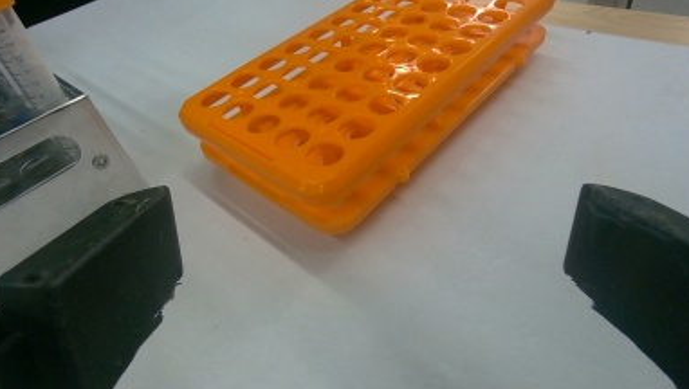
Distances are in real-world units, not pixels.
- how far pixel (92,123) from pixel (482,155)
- ~8.7 inches
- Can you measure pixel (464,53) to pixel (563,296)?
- ~5.5 inches
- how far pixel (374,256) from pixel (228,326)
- ~3.0 inches
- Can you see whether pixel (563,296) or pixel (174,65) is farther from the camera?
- Pixel (174,65)
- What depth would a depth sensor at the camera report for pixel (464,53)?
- ~8.9 inches
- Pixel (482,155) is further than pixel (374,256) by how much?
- ~1.6 inches
